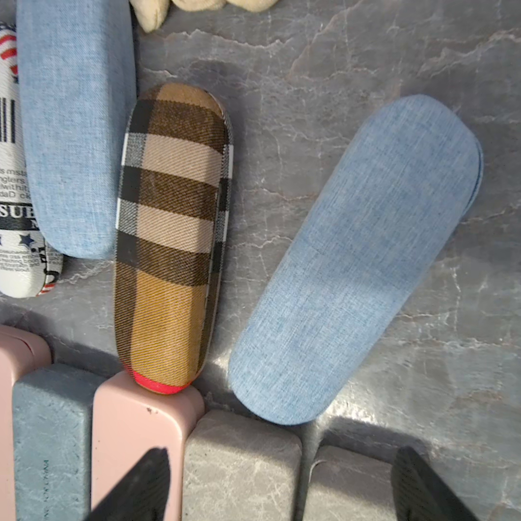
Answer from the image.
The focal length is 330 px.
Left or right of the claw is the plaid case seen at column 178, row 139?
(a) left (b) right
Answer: (a) left
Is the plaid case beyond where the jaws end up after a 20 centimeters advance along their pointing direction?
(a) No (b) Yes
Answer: (a) No
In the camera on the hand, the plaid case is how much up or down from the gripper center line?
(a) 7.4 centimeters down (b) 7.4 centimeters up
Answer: (b) 7.4 centimeters up
